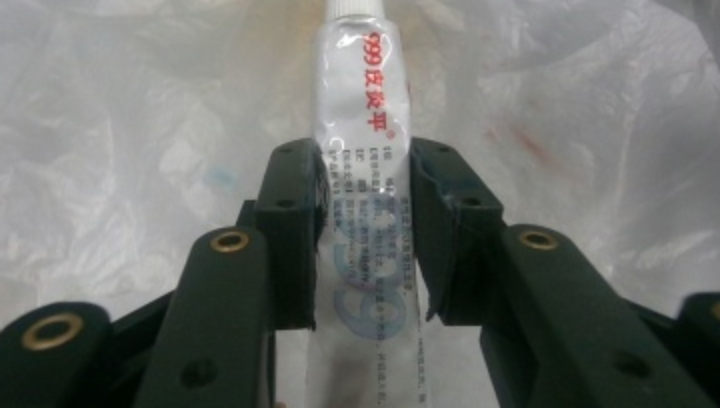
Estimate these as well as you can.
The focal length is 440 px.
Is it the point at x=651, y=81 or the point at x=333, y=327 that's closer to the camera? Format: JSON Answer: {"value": "point at x=333, y=327"}
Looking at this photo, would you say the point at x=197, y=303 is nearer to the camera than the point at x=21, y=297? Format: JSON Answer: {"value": true}
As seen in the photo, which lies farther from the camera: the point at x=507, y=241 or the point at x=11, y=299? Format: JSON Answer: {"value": "point at x=11, y=299"}
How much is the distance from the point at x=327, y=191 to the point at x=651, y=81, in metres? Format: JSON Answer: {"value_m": 0.235}
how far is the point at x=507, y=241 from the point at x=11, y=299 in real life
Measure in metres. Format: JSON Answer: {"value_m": 0.168}
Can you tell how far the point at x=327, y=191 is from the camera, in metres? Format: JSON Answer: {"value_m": 0.100}
